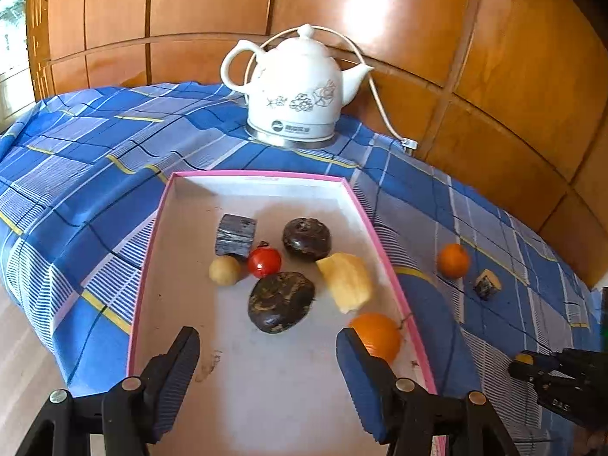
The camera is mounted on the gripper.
Operator: If a cord tied at the lens exactly reached the white electric kettle, would it be too short for the red tomato @ (265, 259)?
Robot: no
Operator: If the camera's view of one object were obstructed by the other after lining them up, which would be doing the obstructing, the white electric kettle or the red tomato @ (265, 259)?
Robot: the red tomato
